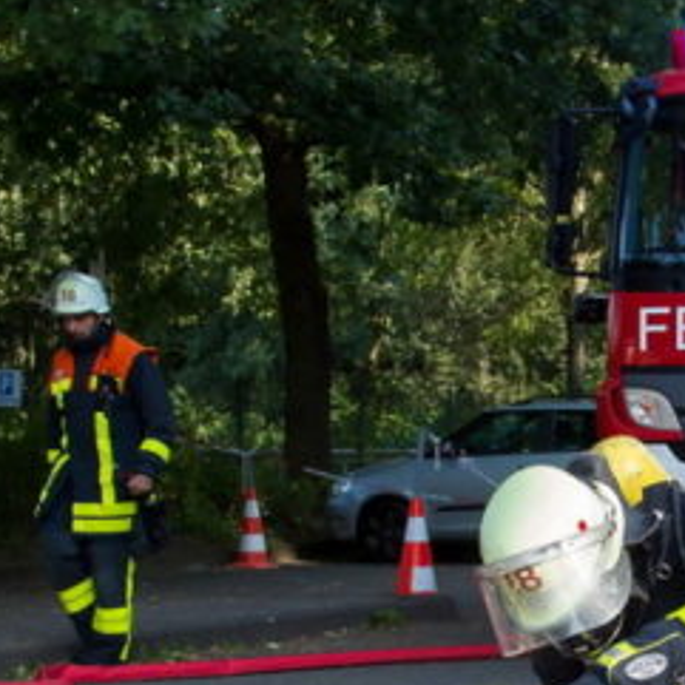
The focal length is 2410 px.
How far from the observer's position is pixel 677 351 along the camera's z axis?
1077 centimetres

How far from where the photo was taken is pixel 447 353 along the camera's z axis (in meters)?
32.8

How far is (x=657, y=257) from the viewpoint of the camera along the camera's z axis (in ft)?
35.8

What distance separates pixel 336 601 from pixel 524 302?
62.0ft

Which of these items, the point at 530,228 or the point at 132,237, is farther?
the point at 530,228

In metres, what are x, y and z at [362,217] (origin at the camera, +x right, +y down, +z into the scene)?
(0.24, -1.47, 28.44)

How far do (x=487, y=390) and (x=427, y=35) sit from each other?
57.0 feet

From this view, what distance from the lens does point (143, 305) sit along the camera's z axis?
74.2 ft

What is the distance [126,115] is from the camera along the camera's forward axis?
17.4m

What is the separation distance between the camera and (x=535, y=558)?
4584mm

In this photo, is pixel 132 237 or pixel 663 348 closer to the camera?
pixel 663 348

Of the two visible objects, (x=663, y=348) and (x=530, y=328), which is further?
(x=530, y=328)

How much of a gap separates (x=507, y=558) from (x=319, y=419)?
15.3m

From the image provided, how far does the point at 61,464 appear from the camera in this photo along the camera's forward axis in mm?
11155

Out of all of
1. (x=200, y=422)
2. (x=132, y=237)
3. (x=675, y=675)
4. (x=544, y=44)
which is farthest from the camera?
(x=200, y=422)

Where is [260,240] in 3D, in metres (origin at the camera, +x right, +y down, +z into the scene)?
(-0.84, -1.05, 24.89)

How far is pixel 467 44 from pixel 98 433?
19.5ft

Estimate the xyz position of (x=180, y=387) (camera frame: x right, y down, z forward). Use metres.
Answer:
(-2.00, 0.57, 30.09)

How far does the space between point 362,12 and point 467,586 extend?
3881 millimetres

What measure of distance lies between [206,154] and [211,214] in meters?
0.93

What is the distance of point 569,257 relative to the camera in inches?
449

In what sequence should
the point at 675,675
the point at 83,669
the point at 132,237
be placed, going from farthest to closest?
the point at 132,237 > the point at 83,669 > the point at 675,675

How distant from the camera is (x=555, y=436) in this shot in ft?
66.5
